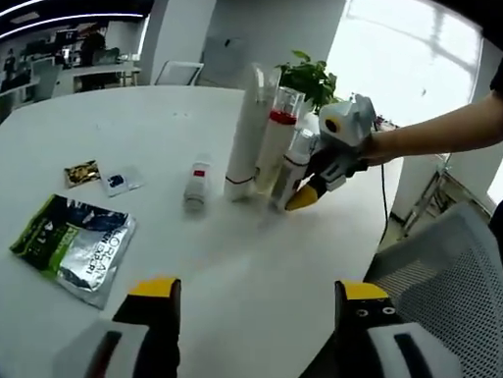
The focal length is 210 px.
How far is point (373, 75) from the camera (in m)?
1.852
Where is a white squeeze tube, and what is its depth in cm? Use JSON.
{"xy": [262, 81], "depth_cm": 21.4}
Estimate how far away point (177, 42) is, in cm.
216.3
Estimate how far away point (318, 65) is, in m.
0.950
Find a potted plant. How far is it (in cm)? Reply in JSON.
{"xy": [306, 77], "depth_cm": 85.4}
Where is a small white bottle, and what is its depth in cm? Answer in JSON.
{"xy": [297, 155], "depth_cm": 25.9}
